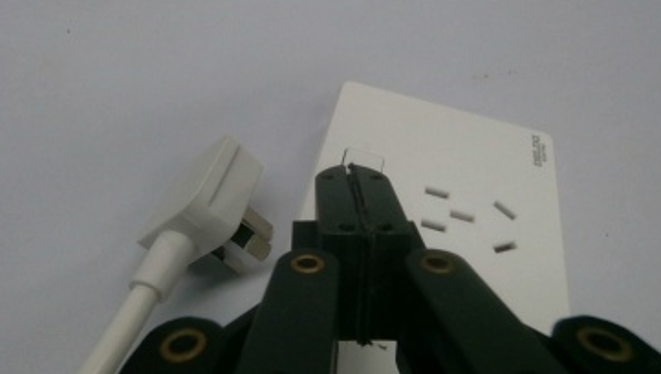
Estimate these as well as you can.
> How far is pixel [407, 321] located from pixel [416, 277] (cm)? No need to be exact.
1 centimetre
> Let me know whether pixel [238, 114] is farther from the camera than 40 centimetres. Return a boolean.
False
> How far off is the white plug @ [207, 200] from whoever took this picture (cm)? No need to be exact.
11 centimetres
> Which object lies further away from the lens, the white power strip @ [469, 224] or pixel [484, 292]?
The white power strip @ [469, 224]
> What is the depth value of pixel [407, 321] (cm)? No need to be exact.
8 centimetres
